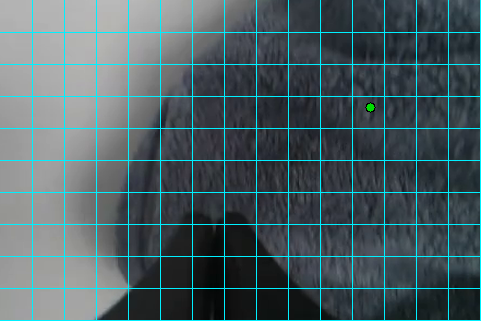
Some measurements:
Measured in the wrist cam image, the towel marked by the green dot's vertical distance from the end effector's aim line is 3cm up.
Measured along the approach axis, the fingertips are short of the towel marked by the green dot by 4cm.
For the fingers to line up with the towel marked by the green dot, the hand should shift 4cm right.
